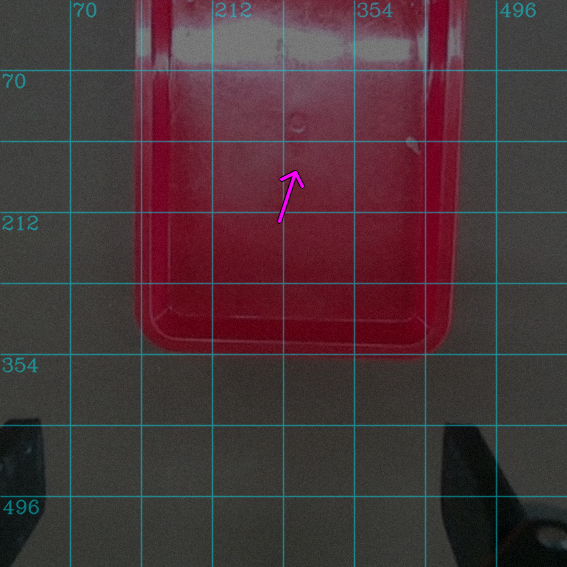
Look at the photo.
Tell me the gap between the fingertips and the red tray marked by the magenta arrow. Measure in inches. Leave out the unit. 16.8
